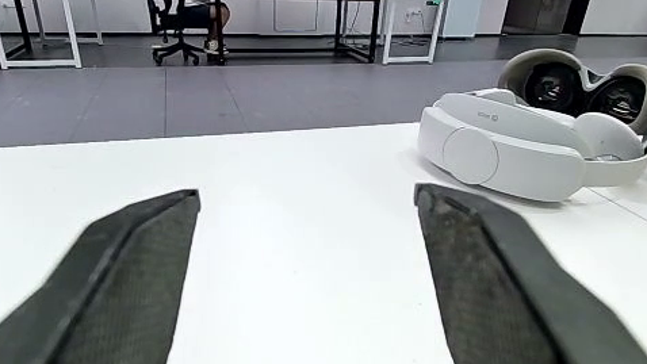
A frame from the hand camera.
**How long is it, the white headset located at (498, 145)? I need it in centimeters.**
I'd put the white headset located at (498, 145) at 19.7 cm.

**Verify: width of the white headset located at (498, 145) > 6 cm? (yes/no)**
yes

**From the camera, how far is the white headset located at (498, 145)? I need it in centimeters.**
Around 34.1 cm.

